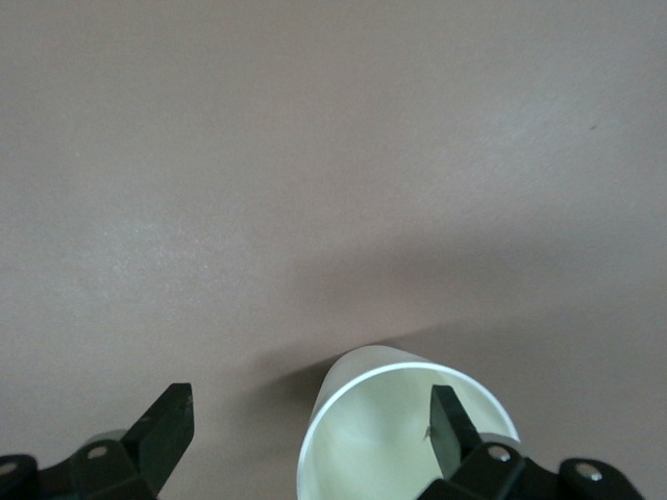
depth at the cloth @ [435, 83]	cloth not visible
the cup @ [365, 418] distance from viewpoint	21 cm
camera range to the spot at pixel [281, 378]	21 cm
